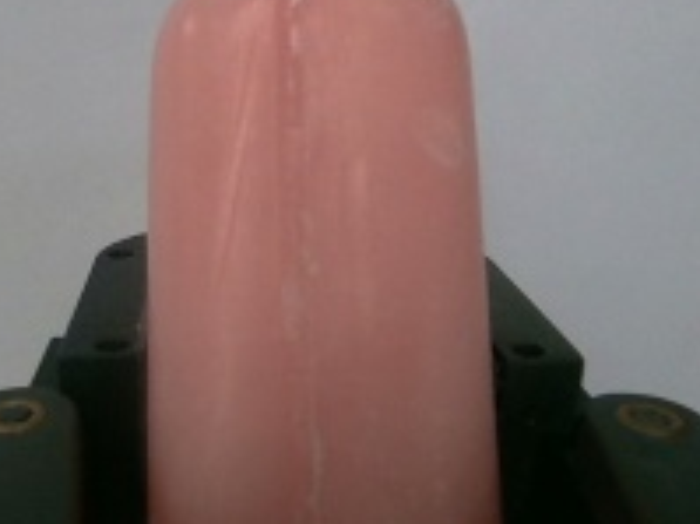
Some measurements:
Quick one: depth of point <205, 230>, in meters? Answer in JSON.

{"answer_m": 0.073}

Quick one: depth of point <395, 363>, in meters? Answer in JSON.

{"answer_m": 0.071}

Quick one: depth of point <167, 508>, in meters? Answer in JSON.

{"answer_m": 0.070}

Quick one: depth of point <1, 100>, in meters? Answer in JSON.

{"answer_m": 0.117}

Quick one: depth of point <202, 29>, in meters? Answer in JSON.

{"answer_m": 0.078}

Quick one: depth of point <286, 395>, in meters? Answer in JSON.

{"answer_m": 0.069}

